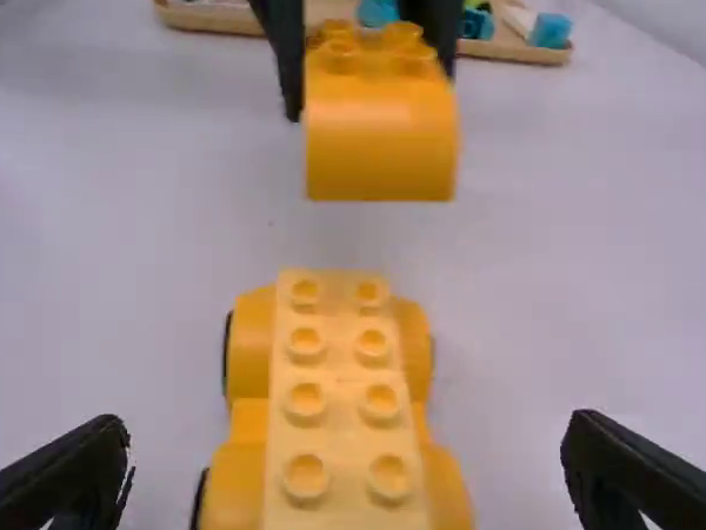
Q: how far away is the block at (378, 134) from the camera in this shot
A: 9.3 centimeters
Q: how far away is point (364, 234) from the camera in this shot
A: 21.0 centimeters
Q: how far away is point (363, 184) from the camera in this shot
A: 9.6 centimeters
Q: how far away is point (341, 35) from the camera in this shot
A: 11.1 centimeters
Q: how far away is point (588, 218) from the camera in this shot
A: 24.2 centimeters
